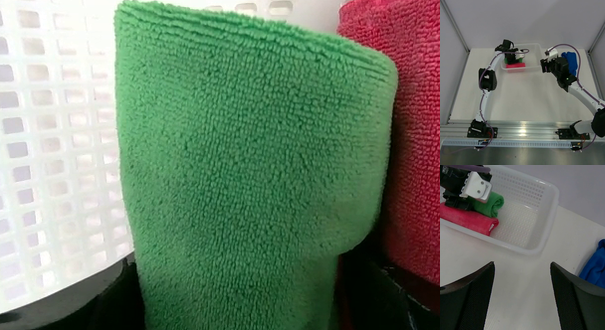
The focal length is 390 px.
Measured at the fingertips, my distance to the green towel located at (x=244, y=208) is 6.8 cm.
